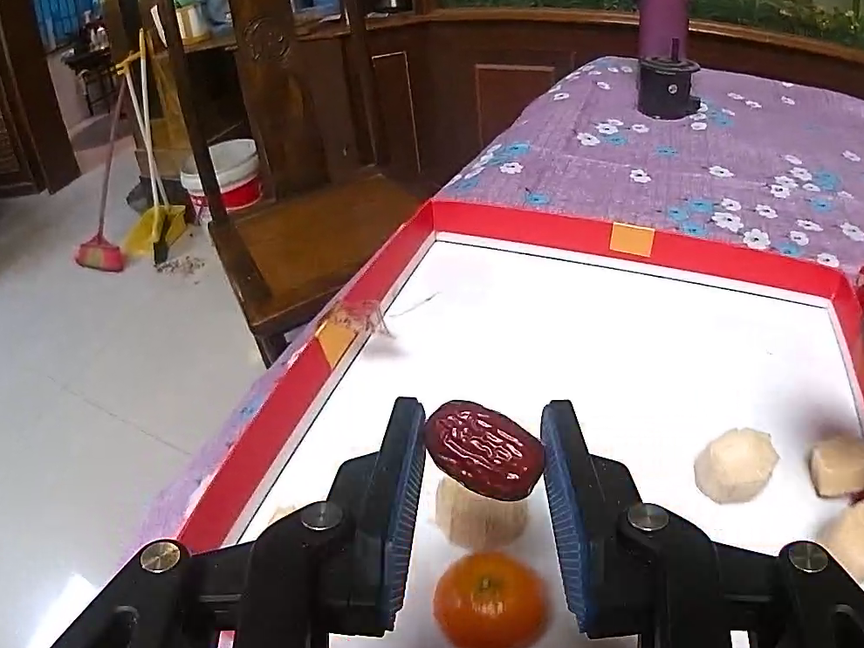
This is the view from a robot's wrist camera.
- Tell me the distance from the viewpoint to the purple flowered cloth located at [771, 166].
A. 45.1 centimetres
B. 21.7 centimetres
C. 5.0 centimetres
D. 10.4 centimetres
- A. 45.1 centimetres
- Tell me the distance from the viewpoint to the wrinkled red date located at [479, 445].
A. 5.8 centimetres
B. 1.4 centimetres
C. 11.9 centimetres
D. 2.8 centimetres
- C. 11.9 centimetres
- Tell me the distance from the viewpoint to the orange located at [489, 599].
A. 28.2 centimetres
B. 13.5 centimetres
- B. 13.5 centimetres
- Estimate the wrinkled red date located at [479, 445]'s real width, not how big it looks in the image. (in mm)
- 18 millimetres.
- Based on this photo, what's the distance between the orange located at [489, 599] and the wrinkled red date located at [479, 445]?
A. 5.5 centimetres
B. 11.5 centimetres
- A. 5.5 centimetres
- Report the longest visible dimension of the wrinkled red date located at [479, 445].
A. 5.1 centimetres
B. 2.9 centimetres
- B. 2.9 centimetres
